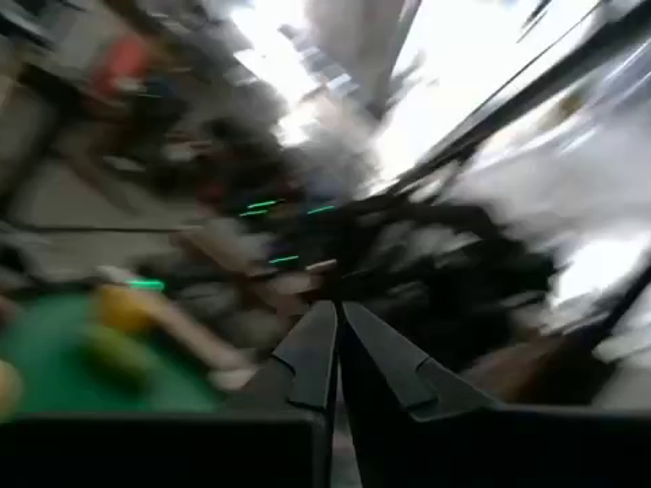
So how far away from us is the point at (x=7, y=199) in this picture?
a. 2.6 meters b. 1.4 meters
=> a
So how far away from us is the point at (x=54, y=94) in this picture?
a. 2.0 meters b. 8.3 meters c. 1.0 meters d. 4.1 meters
=> d
So how far away from us is the point at (x=594, y=99) in this picture?
a. 1.8 meters b. 3.4 meters c. 6.3 meters
=> b
So how far away from us is the point at (x=608, y=225) in this picture?
a. 6.4 meters b. 3.9 meters c. 2.3 meters
=> b
So how far away from us is the point at (x=548, y=90) in this picture?
a. 1.4 meters b. 2.2 meters c. 3.5 meters
=> b
